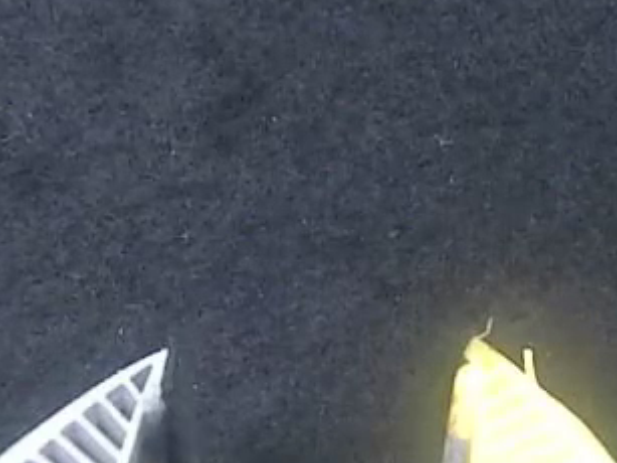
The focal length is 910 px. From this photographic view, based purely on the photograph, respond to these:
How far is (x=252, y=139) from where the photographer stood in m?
0.195

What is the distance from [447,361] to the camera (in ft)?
0.605

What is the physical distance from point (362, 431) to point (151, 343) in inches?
1.72

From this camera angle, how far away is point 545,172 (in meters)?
0.210

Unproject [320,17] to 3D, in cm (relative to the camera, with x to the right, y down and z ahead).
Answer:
(0.3, -5.0, 21.3)

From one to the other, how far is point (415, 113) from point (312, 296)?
2.05 inches

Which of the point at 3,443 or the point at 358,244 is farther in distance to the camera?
the point at 358,244

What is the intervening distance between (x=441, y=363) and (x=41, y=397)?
7.8 centimetres

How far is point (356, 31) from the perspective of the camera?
0.701 feet

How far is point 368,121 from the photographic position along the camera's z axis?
204 millimetres

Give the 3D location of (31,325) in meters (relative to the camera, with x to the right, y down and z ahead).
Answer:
(-0.052, 0.017, 0.168)

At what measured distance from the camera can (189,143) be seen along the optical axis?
191 millimetres

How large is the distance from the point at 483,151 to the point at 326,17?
4.8cm

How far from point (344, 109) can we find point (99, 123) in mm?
54

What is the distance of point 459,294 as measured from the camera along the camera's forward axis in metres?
0.192

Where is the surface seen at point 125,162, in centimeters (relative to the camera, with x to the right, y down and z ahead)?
(-3.7, -1.4, 18.6)

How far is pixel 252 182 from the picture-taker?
19.1cm

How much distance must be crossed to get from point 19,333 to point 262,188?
2.25 inches

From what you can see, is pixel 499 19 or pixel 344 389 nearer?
pixel 344 389

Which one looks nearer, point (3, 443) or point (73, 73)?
point (3, 443)

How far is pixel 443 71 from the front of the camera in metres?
0.215
